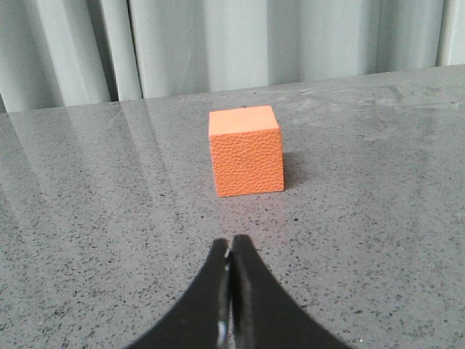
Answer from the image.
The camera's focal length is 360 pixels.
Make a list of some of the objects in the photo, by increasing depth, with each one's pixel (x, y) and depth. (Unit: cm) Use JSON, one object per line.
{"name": "orange block", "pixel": [246, 148], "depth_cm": 29.3}
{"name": "white curtain", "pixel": [54, 53], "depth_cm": 62.5}

